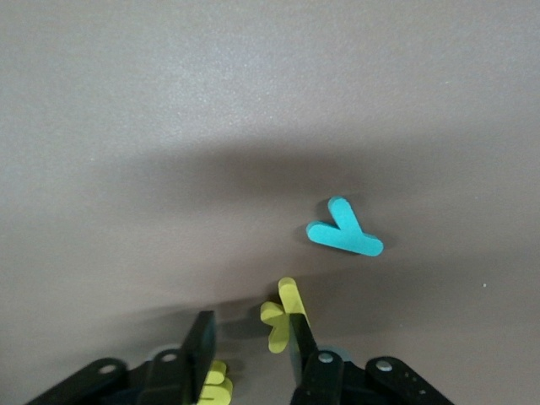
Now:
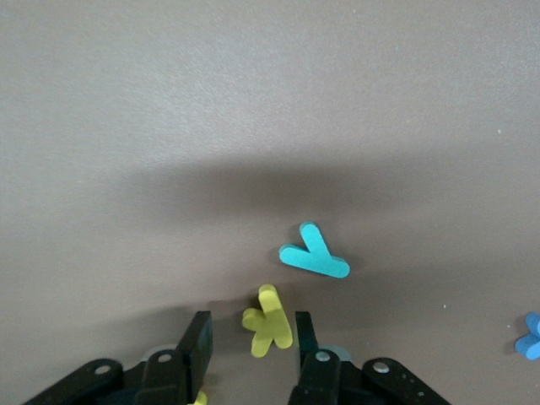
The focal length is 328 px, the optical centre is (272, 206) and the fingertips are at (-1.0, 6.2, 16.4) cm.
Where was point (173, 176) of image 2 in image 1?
[173, 163]
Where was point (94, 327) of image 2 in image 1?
[101, 324]
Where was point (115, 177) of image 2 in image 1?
[111, 166]
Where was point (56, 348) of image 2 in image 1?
[62, 346]
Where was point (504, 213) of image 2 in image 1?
out of view
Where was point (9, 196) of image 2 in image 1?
[6, 188]
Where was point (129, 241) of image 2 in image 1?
[135, 230]
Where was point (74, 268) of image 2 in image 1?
[76, 262]
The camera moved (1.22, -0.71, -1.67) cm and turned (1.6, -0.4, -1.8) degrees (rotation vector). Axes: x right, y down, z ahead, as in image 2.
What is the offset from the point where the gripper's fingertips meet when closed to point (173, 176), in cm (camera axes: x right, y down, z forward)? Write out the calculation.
Match in image 1: (173, 163)
Lens distortion: small
With the camera's turn undone = (173, 163) rotated by (-1.6, 0.4, 1.8) degrees = (177, 169)
Parallax in y = 169 - 176 = -7 px, too small to triangulate
Estimated depth ≈ 15.6 cm
Right of the camera = (x - centre x) × depth / focal length = (173 - 272) × 15.6 / 328 = -4.7 cm
Down from the camera = (y - centre y) × depth / focal length = (176 - 206) × 15.6 / 328 = -1.4 cm
From the fingertips = (right, down, depth) - fingertips = (-4.7, -1.4, 15.6) - (-1.0, 6.2, 16.4) = (-3.7, -7.6, -0.8) cm
Would the fingertips close on that exact spot? no
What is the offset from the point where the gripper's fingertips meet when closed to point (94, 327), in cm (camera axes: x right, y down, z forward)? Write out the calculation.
Match in image 1: (101, 324)
Lens distortion: small
With the camera's turn undone = (101, 324) rotated by (-1.6, 0.4, 1.8) degrees = (98, 329)
Parallax in x = 98 - 94 = 4 px, too small to triangulate
Estimated depth ≈ 16.7 cm
Right of the camera ≈ -9.2 cm
Down from the camera ≈ 6.3 cm
From the fingertips = (right, down, depth) - fingertips = (-9.2, 6.3, 16.7) - (-1.0, 6.2, 16.4) = (-8.2, 0.1, 0.3) cm
Would the fingertips close on that exact spot? no
